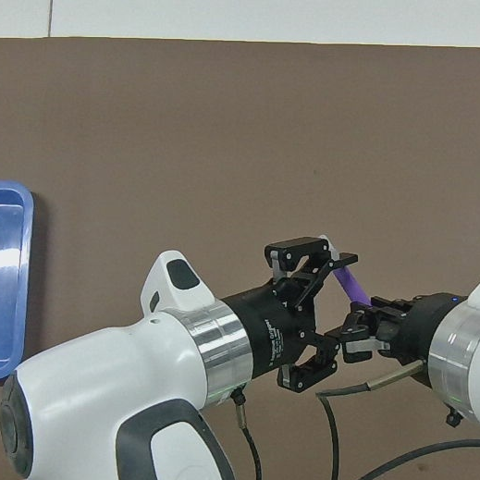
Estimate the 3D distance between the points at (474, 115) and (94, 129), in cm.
55.2
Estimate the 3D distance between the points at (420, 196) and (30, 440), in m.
0.640
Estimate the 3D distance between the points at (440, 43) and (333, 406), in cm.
55.0
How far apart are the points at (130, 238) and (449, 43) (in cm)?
54.5
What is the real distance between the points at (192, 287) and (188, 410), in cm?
11.3
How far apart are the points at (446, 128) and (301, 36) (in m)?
0.253
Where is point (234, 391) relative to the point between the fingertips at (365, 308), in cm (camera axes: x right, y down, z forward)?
-11.6, 6.5, -10.5
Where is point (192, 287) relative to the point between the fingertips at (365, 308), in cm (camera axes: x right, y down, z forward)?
-15.1, -2.1, -10.0
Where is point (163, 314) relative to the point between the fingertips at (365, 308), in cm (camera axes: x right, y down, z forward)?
-16.8, 0.1, -12.9
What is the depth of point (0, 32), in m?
0.931
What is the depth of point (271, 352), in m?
0.541
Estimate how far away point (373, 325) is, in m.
0.571
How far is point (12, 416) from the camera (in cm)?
41.5
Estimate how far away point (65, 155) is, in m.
0.900
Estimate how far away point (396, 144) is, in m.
0.921
